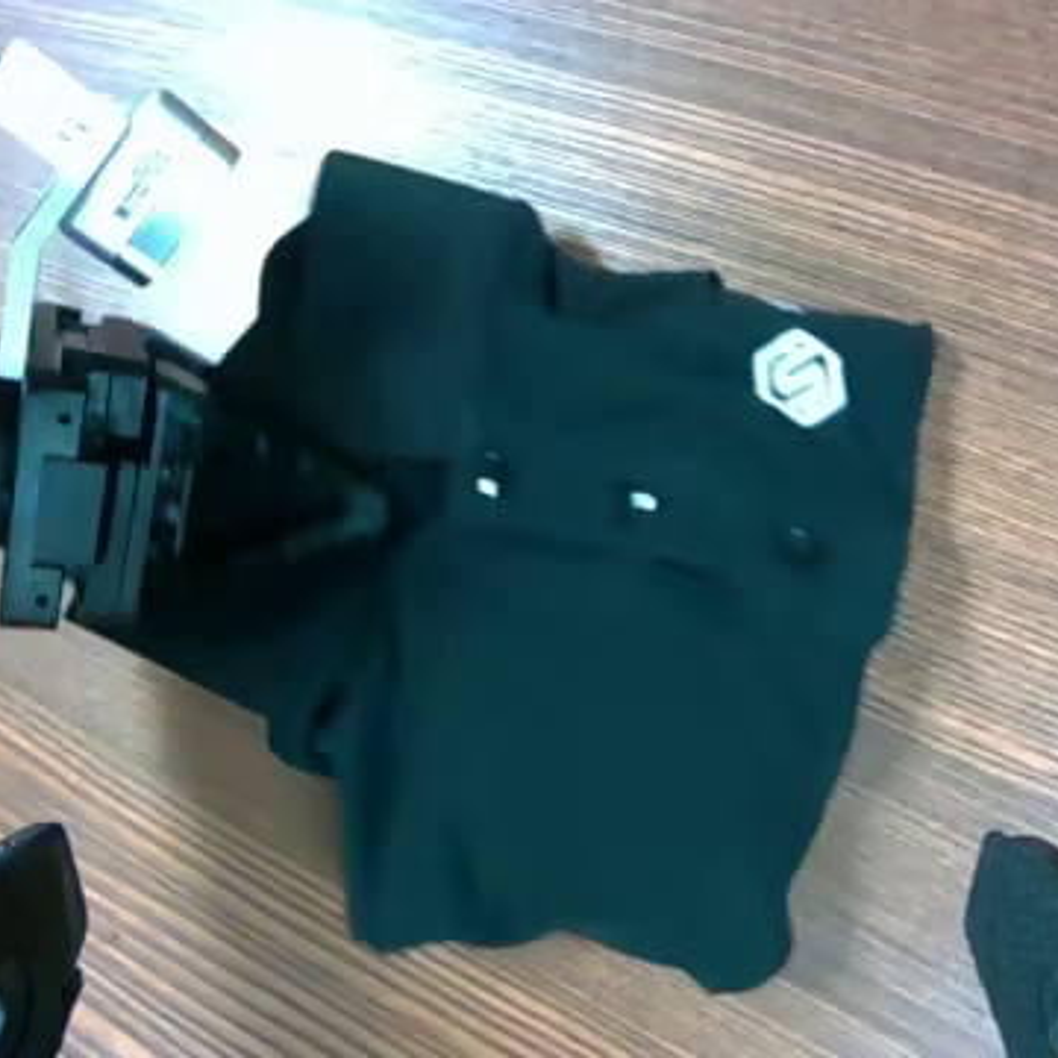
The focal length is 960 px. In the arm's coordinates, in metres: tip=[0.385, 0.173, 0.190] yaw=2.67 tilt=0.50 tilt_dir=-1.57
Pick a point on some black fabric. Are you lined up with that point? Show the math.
Black fabric: at (559, 674)
Spot straight below the gripper: (707, 652)
Gap right in the picture ≈ -0.046 m
Gap up in the picture ≈ -0.008 m
Picture right, in the arm's axes = (cos(yaw), sin(yaw)) = (cos(2.67), sin(2.67)) = (-0.891, 0.454)
Picture up, in the arm's axes = (-sin(yaw), cos(yaw)) = (-0.454, -0.891)
Move = gap right * picture right + gap up * picture up = -0.046 * (-0.891, 0.454) + (-0.008) * (-0.454, -0.891) = (0.045, -0.014) m
Target = tip + move = (0.385, 0.173) + (0.045, -0.014) = (0.430, 0.159) m
Length of the move = sqrt(0.045^2 + (-0.014)^2) = 0.047 m
Lined up (within 0.02 m)? 0.047 >= 0.02, so no
